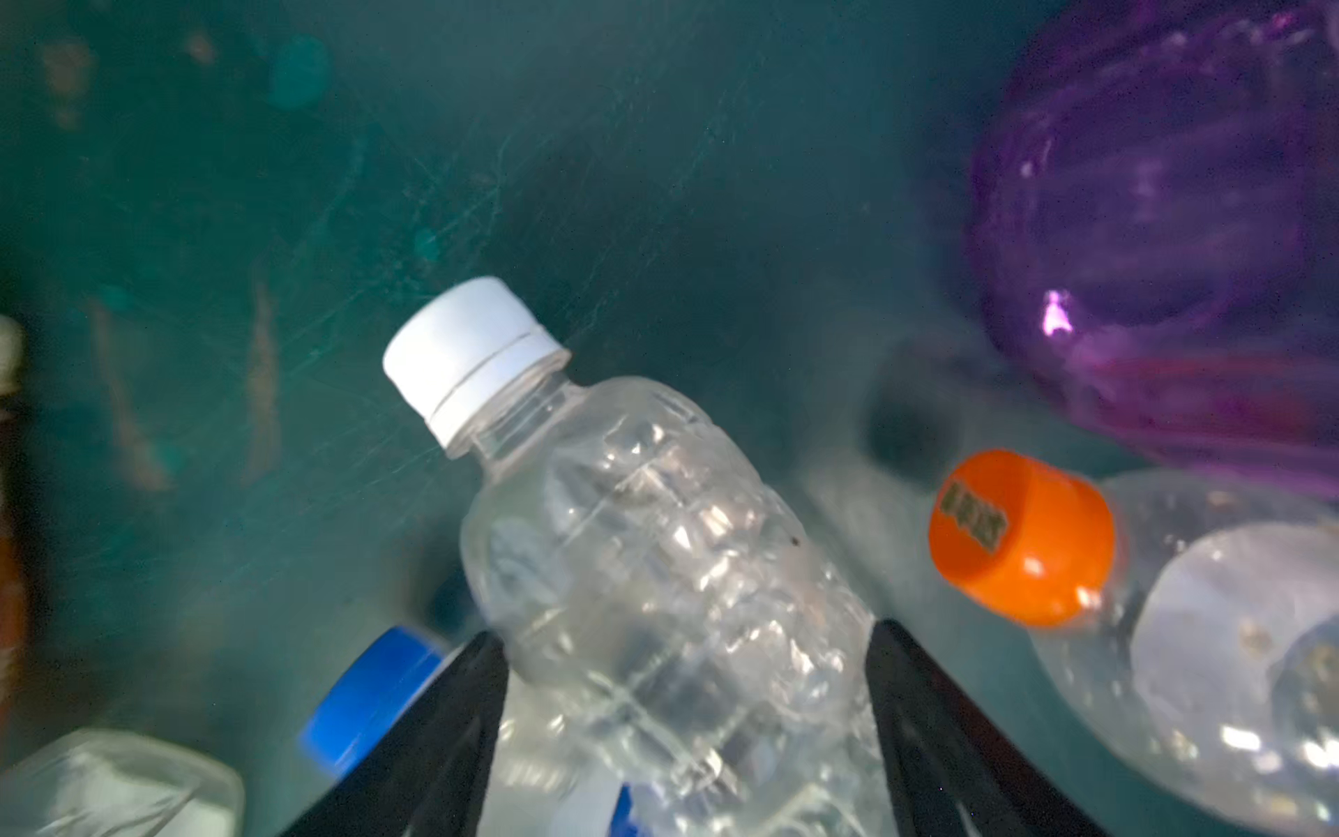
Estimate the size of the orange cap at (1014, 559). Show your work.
True size ≈ 3.0 cm
Edges: (994, 610), (1051, 467)
Apparent size = √((1051 − 994)² + (610 − 467)²) = 154 px
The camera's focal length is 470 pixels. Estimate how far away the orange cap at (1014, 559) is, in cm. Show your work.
Distance from the camera = focal length × true size / apparent size = 470 × 3.0 / 154 = 9.2 cm
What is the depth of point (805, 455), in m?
0.134
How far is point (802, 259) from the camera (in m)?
0.127
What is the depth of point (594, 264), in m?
0.131
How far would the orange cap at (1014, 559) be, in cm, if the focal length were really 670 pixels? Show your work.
Distance from the camera = focal length × true size / apparent size = 670 × 3.0 / 154 = 13.1 cm
